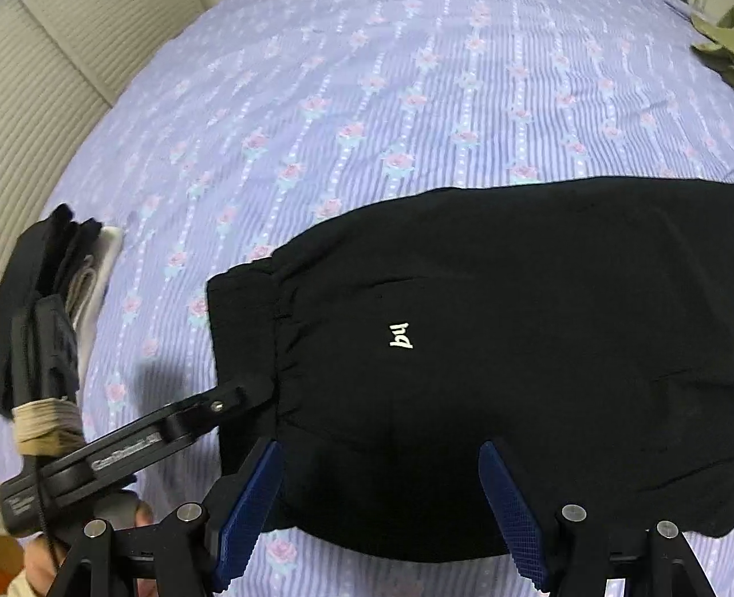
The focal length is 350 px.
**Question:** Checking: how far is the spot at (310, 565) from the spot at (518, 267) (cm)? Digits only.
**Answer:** 24.0

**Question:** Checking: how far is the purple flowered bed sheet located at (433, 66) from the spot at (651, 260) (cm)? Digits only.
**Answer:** 29.3

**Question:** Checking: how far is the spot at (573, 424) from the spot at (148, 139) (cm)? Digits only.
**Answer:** 61.5

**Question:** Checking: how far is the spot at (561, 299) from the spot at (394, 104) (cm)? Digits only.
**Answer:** 24.0

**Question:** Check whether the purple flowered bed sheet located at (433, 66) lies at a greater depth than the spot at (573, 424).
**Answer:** Yes.

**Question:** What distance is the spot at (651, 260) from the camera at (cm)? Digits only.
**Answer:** 19.2

